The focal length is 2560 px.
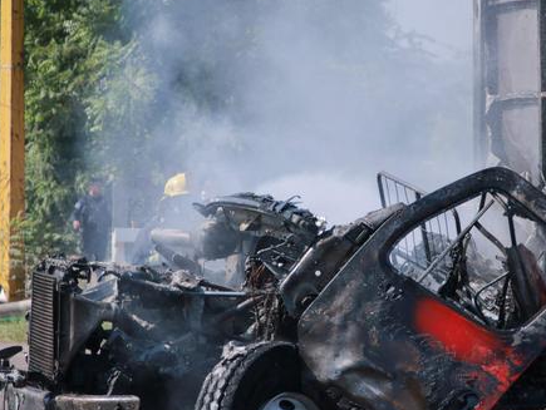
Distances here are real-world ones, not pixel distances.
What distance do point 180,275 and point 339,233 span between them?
4.17ft

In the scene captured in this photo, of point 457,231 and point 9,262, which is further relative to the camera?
point 9,262

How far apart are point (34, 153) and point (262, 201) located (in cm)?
2806

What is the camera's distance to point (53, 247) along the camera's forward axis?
107 ft

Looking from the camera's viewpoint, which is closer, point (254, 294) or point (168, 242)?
point (254, 294)

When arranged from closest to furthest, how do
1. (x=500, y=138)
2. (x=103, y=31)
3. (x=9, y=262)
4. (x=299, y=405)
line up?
1. (x=299, y=405)
2. (x=500, y=138)
3. (x=9, y=262)
4. (x=103, y=31)

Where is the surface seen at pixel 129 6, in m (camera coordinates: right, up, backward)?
(-1.89, 2.62, -33.84)

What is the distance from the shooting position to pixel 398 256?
45.8 feet

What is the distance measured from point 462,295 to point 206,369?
1.37m

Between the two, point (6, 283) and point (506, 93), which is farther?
point (6, 283)

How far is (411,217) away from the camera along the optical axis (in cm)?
1231

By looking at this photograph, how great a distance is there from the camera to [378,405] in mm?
12020

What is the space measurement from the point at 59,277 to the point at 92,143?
26308 millimetres

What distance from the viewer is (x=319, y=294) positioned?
40.7 feet

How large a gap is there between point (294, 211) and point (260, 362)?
2349mm

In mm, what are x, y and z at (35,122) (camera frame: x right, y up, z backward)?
(-3860, 1348, -41737)

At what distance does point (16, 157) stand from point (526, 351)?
18787 mm

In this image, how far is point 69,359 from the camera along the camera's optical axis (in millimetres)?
13085

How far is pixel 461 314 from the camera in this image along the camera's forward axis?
39.7ft

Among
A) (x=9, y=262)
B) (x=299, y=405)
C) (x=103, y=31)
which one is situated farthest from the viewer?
(x=103, y=31)

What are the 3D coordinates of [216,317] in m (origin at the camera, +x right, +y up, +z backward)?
(-0.29, -0.59, -13.36)

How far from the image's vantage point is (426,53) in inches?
1465

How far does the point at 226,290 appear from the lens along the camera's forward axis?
13.5 metres
